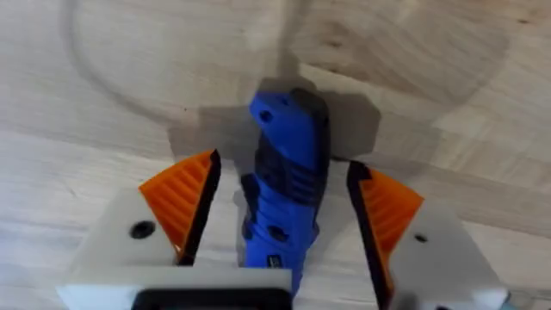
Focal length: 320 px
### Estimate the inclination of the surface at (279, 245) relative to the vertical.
63°

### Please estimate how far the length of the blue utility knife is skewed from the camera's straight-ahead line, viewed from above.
6°

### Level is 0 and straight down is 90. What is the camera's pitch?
53°

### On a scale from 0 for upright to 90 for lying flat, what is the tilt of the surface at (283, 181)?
71°

